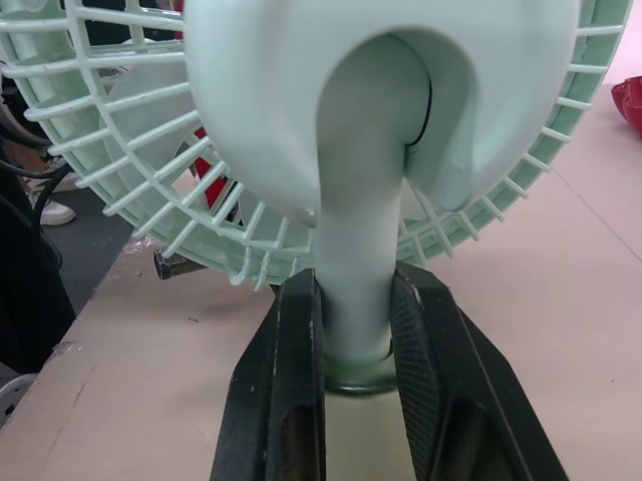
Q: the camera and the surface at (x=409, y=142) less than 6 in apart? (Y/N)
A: Y.
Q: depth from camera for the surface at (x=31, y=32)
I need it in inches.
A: ~3.0 in.
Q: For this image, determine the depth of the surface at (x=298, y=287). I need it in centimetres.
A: ~7.7 cm.
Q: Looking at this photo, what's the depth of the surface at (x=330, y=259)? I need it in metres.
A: ~0.077 m.
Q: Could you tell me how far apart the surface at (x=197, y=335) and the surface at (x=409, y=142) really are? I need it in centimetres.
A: ~21.3 cm.
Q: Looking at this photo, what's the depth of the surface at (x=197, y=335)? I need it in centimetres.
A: ~24.3 cm.
